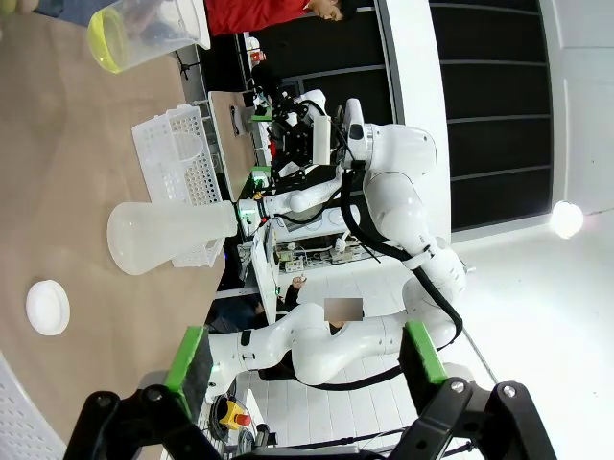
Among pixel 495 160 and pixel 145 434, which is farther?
pixel 495 160

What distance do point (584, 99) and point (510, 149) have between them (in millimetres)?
1394

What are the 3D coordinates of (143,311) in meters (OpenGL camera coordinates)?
(-0.239, -0.111, -0.463)

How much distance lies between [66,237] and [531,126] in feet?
17.839

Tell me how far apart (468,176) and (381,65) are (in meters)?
1.961

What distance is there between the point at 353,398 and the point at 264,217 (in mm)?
1909

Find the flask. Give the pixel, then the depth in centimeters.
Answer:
[168,235], 41.6 centimeters

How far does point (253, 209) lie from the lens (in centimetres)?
197.9

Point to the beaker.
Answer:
(149,29)

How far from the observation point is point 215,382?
34.64 inches

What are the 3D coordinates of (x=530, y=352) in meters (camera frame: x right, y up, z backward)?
(2.155, -1.112, -2.716)

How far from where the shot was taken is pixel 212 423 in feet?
2.955

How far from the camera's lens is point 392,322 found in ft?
2.855

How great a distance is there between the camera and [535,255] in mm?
4041

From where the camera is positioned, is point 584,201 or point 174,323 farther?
point 584,201

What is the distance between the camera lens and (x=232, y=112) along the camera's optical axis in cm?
207.5

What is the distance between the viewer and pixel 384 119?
4.474 meters

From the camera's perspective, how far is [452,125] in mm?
4197

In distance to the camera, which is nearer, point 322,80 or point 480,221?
point 322,80

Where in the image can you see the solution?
(106, 40)
